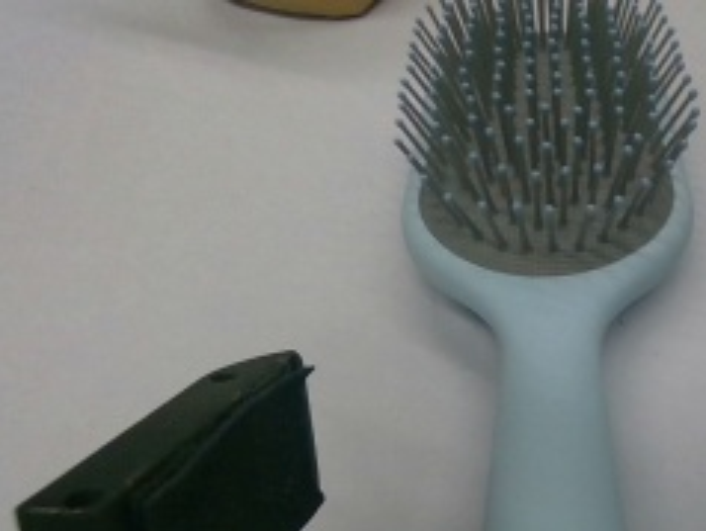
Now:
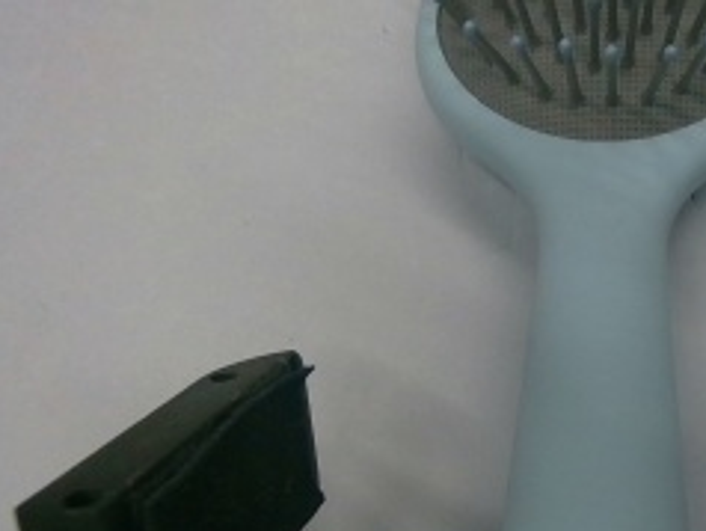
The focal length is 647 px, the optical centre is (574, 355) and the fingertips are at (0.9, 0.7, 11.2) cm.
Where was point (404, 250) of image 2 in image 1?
[389, 371]
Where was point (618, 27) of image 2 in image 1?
[554, 199]
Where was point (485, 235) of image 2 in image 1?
[456, 358]
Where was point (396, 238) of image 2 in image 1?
[381, 363]
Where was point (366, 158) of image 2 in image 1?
[357, 304]
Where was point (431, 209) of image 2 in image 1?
[411, 340]
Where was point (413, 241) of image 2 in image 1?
[396, 364]
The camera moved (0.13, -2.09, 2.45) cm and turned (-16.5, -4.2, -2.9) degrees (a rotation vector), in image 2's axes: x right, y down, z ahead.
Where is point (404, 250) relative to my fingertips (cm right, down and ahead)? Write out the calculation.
In image 1: (389, 371)
Lens distortion: small
With the camera's turn undone = (389, 371) rotated by (16.5, 4.2, 2.9) degrees = (438, 174)
Parallax in y = 174 - 250 = -76 px
Pixels from centre = 174 - 355 = -181 px
Depth = (focal length * move down - pixels from centre * move ahead) / parallax = (647 * (-2.09) - (-181) * 2.45) / (-76) = (-1352.23 - (-443.45)) / (-76) = -908.78 / (-76) = 12.0 cm
Right of the camera = (x - centre x) * depth / focal length = (404 - 574) * 12.0 / 647 = -3.2 cm
Down from the camera = (y - centre y) * depth / focal length = (250 - 355) * 12.0 / 647 = -1.9 cm
From the fingertips = (right, down, depth) - fingertips = (-3.2, -1.9, 12.0) - (0.9, 0.7, 11.2) = (-4.1, -2.6, 0.8) cm
Between the fingers? no
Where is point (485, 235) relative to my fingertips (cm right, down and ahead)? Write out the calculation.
In image 1: (456, 358)
Lens distortion: small
With the camera's turn undone = (456, 358) rotated by (16.5, 4.2, 2.9) degrees = (506, 163)
Parallax in y = 163 - 235 = -72 px
Pixels from centre = 163 - 355 = -192 px
Depth = (focal length * move down - pixels from centre * move ahead) / parallax = (647 * (-2.09) - (-192) * 2.45) / (-72) = (-1352.23 - (-470.4)) / (-72) = -881.83 / (-72) = 12.2 cm
Right of the camera = (x - centre x) * depth / focal length = (485 - 574) * 12.2 / 647 = -1.7 cm
Down from the camera = (y - centre y) * depth / focal length = (235 - 355) * 12.2 / 647 = -2.3 cm
From the fingertips = (right, down, depth) - fingertips = (-1.7, -2.3, 12.2) - (0.9, 0.7, 11.2) = (-2.6, -3.0, 1.0) cm
Between the fingers? no
